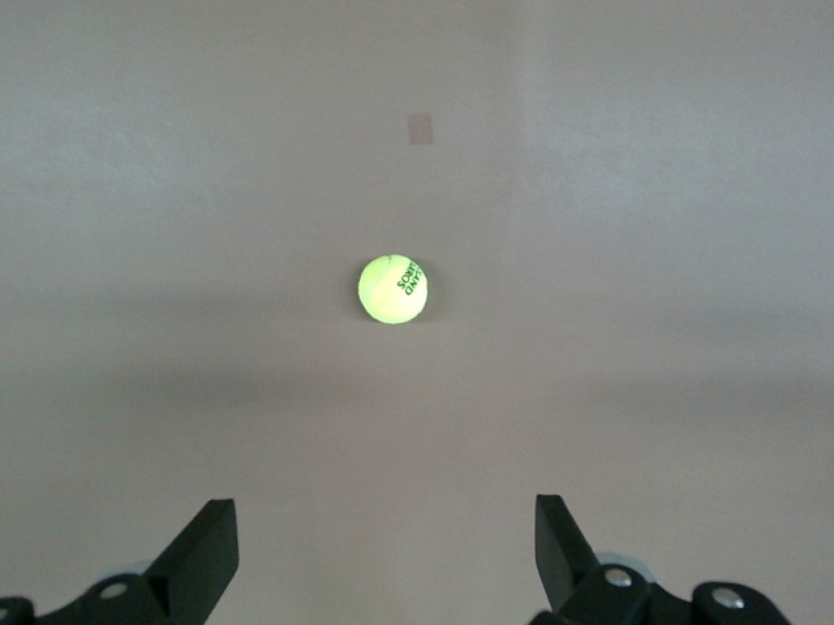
Operator: Euclidean distance, fingertips → the ball?
1: 95.2 cm 2: 57.0 cm 3: 34.1 cm
Robot: 3
